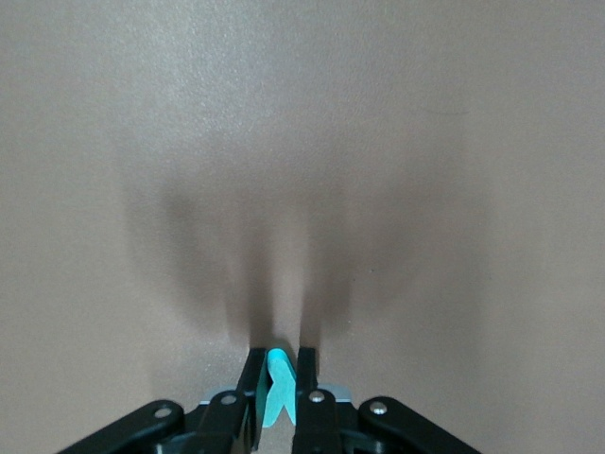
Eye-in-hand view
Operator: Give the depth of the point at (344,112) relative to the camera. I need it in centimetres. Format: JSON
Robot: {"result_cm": 14.1}
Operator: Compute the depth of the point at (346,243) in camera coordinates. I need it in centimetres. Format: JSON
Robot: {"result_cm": 15.1}
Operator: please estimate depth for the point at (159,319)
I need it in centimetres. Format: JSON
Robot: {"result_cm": 15.0}
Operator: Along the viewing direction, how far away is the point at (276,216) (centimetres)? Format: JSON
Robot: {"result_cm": 14.6}
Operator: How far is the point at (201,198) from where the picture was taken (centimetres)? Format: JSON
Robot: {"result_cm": 14.3}
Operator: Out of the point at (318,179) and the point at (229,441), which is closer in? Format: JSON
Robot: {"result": "point at (229,441)"}
